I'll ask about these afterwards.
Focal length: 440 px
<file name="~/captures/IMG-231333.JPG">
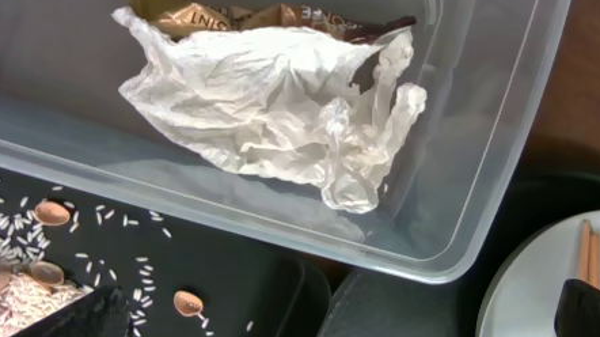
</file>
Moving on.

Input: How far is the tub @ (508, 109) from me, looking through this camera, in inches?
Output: about 7.5 in
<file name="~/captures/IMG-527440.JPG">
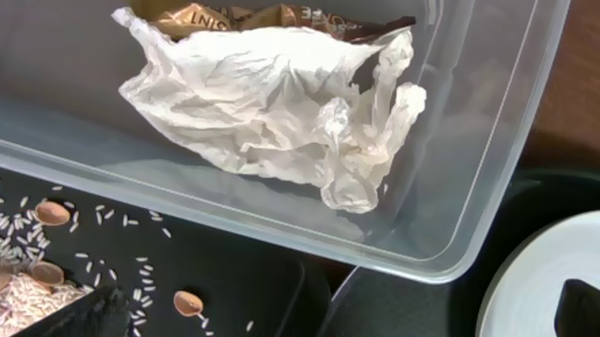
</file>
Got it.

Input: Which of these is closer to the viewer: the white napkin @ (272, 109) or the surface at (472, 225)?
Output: the surface at (472, 225)
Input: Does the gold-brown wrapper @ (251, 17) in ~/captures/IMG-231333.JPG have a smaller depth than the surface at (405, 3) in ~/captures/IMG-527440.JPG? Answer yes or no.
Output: yes
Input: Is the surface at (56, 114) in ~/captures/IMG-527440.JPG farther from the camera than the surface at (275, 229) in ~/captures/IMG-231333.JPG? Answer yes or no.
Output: yes
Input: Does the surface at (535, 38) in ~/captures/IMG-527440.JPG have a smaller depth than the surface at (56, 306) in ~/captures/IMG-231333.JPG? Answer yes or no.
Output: yes
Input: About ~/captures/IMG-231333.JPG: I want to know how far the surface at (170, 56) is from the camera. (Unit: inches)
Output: about 9.0 in
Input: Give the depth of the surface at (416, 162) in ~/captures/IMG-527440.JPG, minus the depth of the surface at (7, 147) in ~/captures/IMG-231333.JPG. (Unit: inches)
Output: 4.2 in
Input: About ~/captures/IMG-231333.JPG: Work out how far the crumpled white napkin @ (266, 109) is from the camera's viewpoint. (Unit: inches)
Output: about 9.7 in
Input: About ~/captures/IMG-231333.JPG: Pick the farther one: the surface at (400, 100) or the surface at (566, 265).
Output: the surface at (566, 265)
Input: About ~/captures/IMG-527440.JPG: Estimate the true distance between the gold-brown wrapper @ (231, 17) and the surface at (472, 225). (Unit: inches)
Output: about 6.3 in
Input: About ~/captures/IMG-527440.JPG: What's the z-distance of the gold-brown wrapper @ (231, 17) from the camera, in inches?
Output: about 9.2 in
